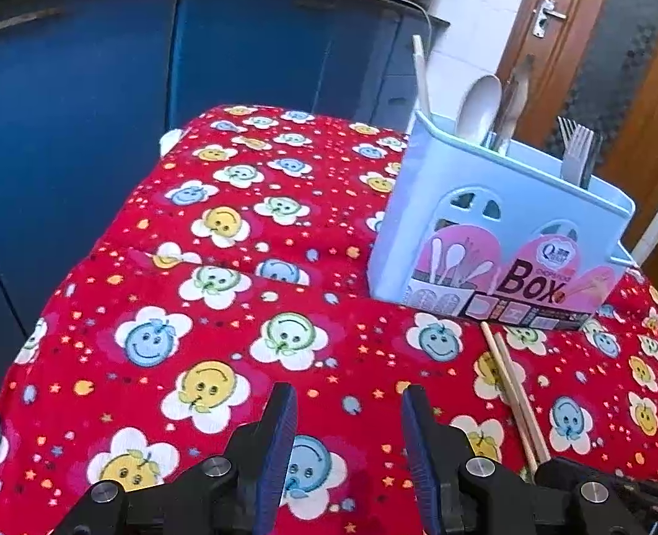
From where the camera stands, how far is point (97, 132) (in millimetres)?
512

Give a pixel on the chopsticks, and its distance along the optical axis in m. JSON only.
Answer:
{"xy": [513, 391], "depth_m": 0.191}

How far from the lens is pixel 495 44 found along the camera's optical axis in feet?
4.120

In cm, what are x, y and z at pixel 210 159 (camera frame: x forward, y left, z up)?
(32.5, 10.7, 9.8)

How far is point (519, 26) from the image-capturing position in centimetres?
115.0

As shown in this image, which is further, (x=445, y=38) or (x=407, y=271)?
(x=445, y=38)

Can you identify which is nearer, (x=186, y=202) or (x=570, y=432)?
(x=570, y=432)

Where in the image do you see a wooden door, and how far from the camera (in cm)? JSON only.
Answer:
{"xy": [627, 32], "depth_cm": 90.2}

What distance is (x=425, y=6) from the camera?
123.7 cm

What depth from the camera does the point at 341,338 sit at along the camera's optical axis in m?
0.207

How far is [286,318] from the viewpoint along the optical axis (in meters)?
0.211

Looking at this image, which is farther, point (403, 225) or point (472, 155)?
point (403, 225)

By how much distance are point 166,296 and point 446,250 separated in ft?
0.531

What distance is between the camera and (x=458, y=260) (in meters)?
0.215

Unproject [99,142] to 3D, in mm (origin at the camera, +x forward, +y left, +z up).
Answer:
(527, 379, 210)

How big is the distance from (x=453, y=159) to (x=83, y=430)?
0.721 ft

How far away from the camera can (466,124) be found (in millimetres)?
220

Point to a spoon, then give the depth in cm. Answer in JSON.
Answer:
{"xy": [478, 99], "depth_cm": 21.1}

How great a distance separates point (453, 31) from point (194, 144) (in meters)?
1.453

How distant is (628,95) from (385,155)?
4.439 ft
